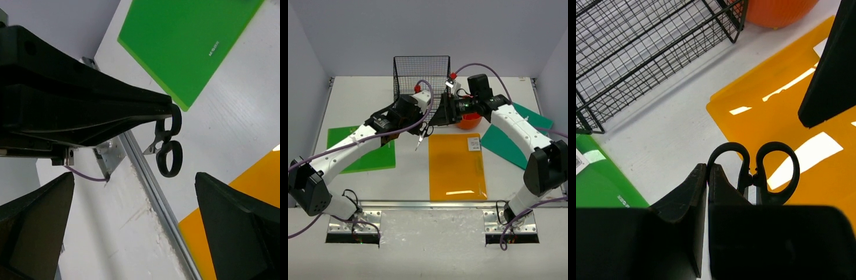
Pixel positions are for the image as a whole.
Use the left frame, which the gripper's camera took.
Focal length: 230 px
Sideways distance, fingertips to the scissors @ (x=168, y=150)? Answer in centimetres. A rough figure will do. 3 centimetres right
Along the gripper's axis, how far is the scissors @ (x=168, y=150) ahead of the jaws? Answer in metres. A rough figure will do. 0.04 metres
